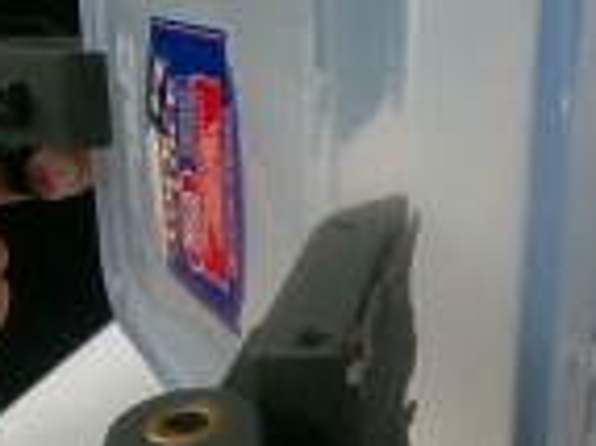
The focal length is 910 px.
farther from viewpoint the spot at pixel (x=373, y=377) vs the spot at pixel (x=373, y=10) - The spot at pixel (x=373, y=10).
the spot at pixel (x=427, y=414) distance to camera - 4 in.
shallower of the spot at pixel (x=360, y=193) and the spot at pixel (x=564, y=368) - The spot at pixel (x=564, y=368).
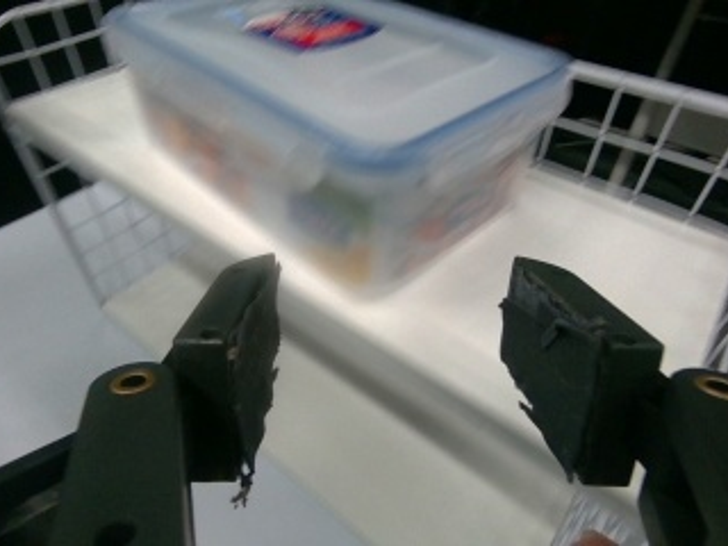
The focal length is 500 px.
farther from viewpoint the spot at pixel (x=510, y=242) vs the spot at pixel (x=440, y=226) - The spot at pixel (x=510, y=242).
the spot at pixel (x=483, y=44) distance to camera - 9 in.
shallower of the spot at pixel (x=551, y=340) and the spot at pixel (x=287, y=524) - The spot at pixel (x=551, y=340).
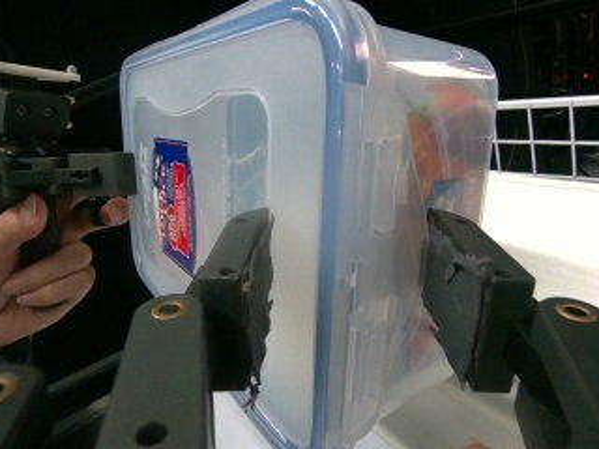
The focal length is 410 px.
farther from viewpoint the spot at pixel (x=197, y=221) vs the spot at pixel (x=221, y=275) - The spot at pixel (x=197, y=221).
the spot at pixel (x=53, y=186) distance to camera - 9 in.
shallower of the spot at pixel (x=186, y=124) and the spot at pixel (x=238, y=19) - The spot at pixel (x=238, y=19).
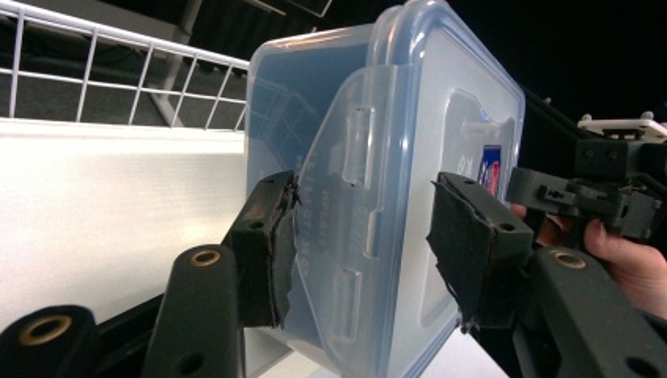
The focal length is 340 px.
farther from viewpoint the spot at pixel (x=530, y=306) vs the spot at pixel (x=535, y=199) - The spot at pixel (x=535, y=199).
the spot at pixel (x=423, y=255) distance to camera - 5 in.
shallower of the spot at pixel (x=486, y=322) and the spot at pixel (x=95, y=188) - The spot at pixel (x=486, y=322).
